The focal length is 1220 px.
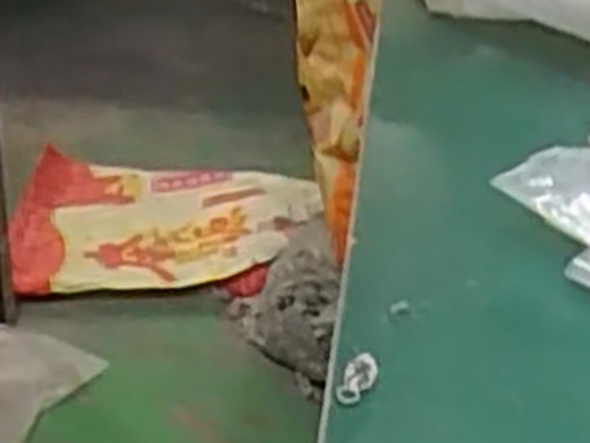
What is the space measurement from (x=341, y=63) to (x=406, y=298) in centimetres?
100.8

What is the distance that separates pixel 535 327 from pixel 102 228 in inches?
57.99

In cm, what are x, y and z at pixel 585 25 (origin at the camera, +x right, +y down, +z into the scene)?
(19.8, -13.6, 86.9)

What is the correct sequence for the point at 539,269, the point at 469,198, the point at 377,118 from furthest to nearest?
1. the point at 377,118
2. the point at 469,198
3. the point at 539,269

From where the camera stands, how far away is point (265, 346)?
169.6cm

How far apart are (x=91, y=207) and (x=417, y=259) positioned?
1444 millimetres

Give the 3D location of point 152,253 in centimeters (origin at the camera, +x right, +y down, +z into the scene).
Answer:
(-22.2, 4.9, 188.9)

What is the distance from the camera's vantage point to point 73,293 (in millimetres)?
1813

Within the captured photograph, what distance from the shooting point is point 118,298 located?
1.807m

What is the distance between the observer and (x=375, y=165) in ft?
2.551

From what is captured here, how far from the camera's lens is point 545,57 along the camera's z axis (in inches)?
34.12

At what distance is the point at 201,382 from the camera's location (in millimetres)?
1683

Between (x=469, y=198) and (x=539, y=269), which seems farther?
(x=469, y=198)

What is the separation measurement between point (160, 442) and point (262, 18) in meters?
1.566

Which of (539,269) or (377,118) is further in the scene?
(377,118)

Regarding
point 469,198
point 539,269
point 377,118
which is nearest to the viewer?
point 539,269

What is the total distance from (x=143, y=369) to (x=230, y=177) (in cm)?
42.9

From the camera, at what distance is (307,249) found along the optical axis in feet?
5.576

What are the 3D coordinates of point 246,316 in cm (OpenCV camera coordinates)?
(-7.2, 13.7, 176.9)

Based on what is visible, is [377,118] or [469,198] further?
[377,118]

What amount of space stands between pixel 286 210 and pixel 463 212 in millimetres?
1158

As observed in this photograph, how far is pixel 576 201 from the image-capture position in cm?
66.7

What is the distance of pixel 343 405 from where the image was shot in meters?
0.556
